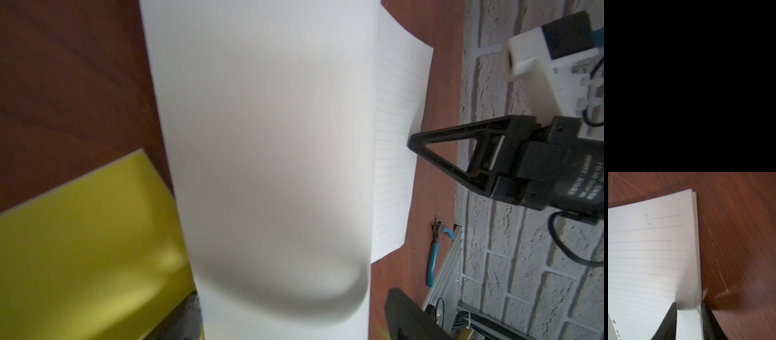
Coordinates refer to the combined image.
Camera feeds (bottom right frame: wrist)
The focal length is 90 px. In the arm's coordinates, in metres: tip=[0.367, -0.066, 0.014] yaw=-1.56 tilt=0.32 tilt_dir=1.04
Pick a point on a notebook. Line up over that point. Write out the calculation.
Notebook: pixel (640, 259)
Going straight down, the gripper lands at: (692, 306)
Gap right in the image ≈ -0.056 m
Gap up in the image ≈ 0.043 m
Image right, in the arm's axes = (cos(yaw), sin(yaw)) = (cos(-1.56), sin(-1.56)) = (0.011, -1.000)
Image up, in the arm's axes = (-sin(yaw), cos(yaw)) = (1.000, 0.011)
Move = gap right · image right + gap up · image up = -0.056 · (0.011, -1.000) + 0.043 · (1.000, 0.011) = (0.042, 0.056) m
New position = tip + move = (0.367, -0.066) + (0.042, 0.056) = (0.409, -0.010) m
Distance to move = √(0.042² + 0.056²) = 0.070 m
Already lined up (within 0.02 m)? 0.070 ≥ 0.02, so no
